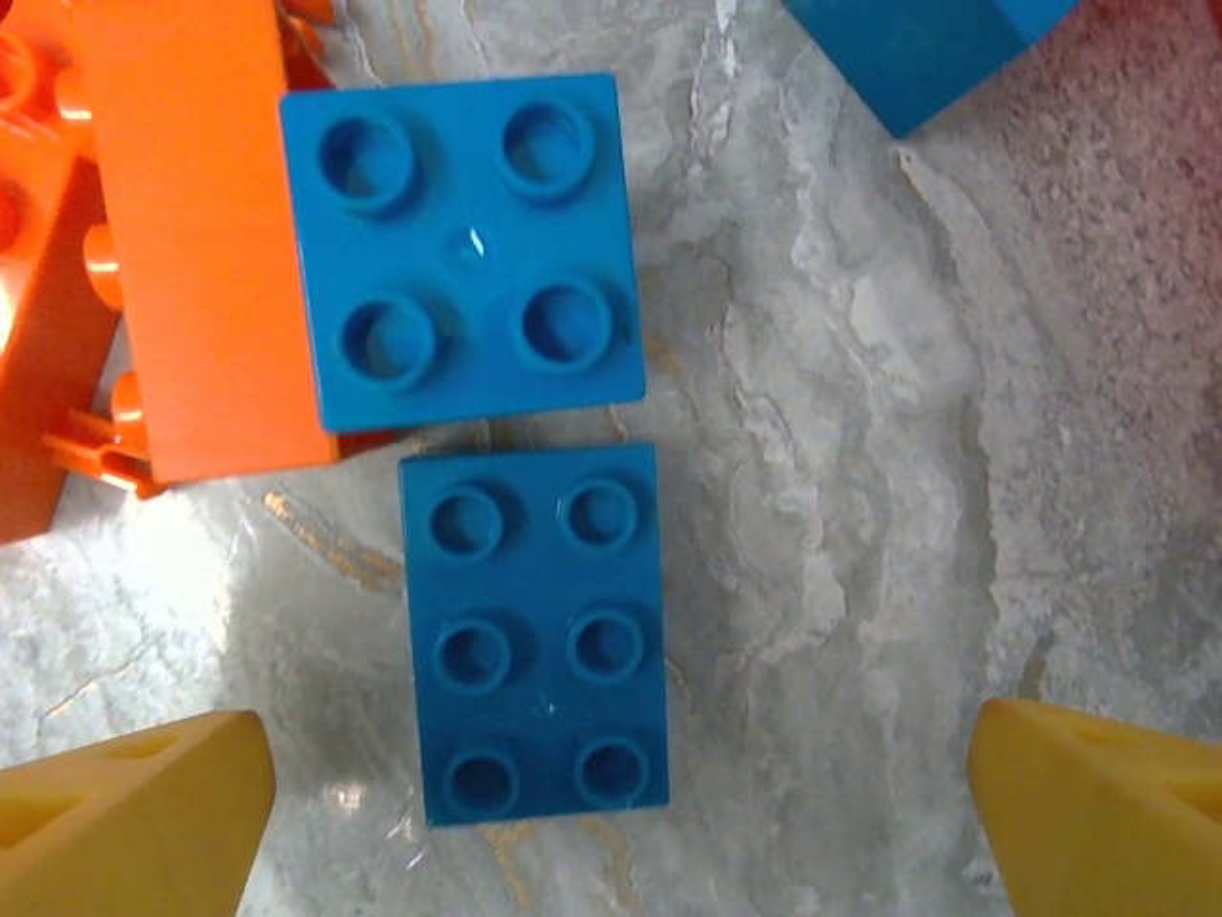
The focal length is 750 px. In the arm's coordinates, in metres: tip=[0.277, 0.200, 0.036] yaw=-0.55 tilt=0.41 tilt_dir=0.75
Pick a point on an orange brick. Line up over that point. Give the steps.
Orange brick: at (191, 230)
Spot straight below the gripper: (622, 741)
Error right in the image ≈ -0.044 m
Error up in the image ≈ 0.060 m
Image right, in the arm's axes = (cos(yaw), sin(yaw)) = (cos(-0.55), sin(-0.55)) = (0.853, -0.523)
Image up, in the arm's axes = (-sin(yaw), cos(yaw)) = (0.523, 0.853)
Move = error right × image right + error up × image up = -0.044 × (0.853, -0.523) + 0.060 × (0.523, 0.853) = (-0.006, 0.074) m
Target = tip + move = (0.277, 0.200) + (-0.006, 0.074) = (0.271, 0.274) m
Length of the move = √((-0.006)² + 0.074²) = 0.074 m
Lined up before moving (within 0.02 m)? 0.074 ≥ 0.02, so no
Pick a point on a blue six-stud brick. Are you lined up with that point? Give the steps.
Blue six-stud brick: at (535, 635)
Spot straight below the gripper: (622, 741)
Error right in the image ≈ -0.011 m
Error up in the image ≈ 0.014 m
Image right, in the arm's axes = (cos(yaw), sin(yaw)) = (cos(-0.55), sin(-0.55)) = (0.853, -0.523)
Image up, in the arm's axes = (-sin(yaw), cos(yaw)) = (0.523, 0.853)
Move = error right × image right + error up × image up = -0.011 × (0.853, -0.523) + 0.014 × (0.523, 0.853) = (-0.002, 0.018) m
Target = tip + move = (0.277, 0.200) + (-0.002, 0.018) = (0.275, 0.218) m
Length of the move = √((-0.002)² + 0.018²) = 0.018 m
Lined up (within 0.02 m)? 0.018 < 0.02, so yes
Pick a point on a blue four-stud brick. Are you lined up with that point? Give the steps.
Blue four-stud brick: at (464, 249)
Spot straight below the gripper: (622, 741)
Error right in the image ≈ -0.017 m
Error up in the image ≈ 0.056 m
Image right, in the arm's axes = (cos(yaw), sin(yaw)) = (cos(-0.55), sin(-0.55)) = (0.853, -0.523)
Image up, in the arm's axes = (-sin(yaw), cos(yaw)) = (0.523, 0.853)
Move = error right × image right + error up × image up = -0.017 × (0.853, -0.523) + 0.056 × (0.523, 0.853) = (0.015, 0.057) m
Target = tip + move = (0.277, 0.200) + (0.015, 0.057) = (0.292, 0.257) m
Length of the move = √(0.015² + 0.057²) = 0.059 m
Lined up (within 0.02 m)? 0.059 ≥ 0.02, so no
